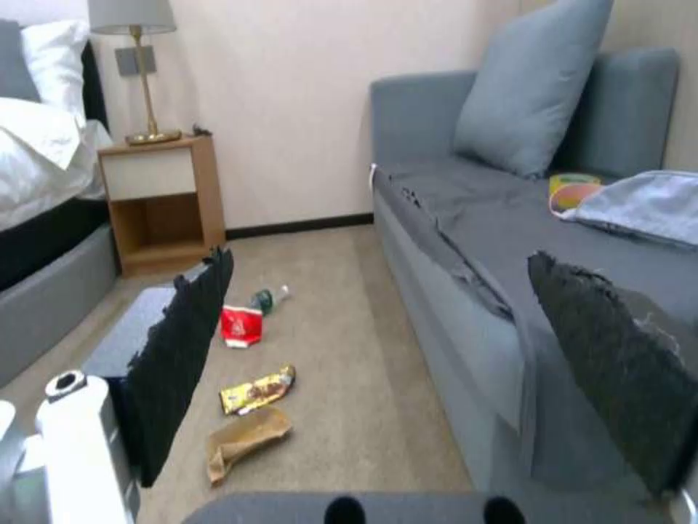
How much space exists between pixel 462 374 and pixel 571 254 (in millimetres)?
266

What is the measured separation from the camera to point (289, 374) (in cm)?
95.9

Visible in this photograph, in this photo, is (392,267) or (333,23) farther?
(333,23)

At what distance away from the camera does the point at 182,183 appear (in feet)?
5.046

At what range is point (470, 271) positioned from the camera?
0.632 meters

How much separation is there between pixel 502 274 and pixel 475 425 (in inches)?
8.43

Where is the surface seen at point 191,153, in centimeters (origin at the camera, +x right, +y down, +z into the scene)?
(-67.9, -35.0, 151.6)

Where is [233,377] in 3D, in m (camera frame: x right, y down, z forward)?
(-0.328, 0.244, 0.999)

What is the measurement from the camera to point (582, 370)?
97 millimetres

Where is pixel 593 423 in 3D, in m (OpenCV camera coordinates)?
(0.335, 0.166, 0.481)

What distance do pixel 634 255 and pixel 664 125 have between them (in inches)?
25.16

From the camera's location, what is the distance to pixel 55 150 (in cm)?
119.1

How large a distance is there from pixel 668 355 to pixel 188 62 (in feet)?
6.610

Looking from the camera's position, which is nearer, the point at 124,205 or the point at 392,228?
the point at 392,228

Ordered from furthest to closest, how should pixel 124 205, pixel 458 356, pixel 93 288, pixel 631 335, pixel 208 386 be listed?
1. pixel 124 205
2. pixel 93 288
3. pixel 208 386
4. pixel 458 356
5. pixel 631 335

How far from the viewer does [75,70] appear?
61.71 inches

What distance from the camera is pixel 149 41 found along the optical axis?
169.6cm

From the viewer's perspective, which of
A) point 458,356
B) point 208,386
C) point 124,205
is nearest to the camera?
point 458,356

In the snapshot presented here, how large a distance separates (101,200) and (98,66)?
53.5cm

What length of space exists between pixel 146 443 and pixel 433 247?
2.506ft

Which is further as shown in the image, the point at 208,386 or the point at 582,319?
the point at 208,386

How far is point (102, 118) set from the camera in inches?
67.36

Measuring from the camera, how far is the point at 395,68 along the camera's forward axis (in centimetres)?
181.1
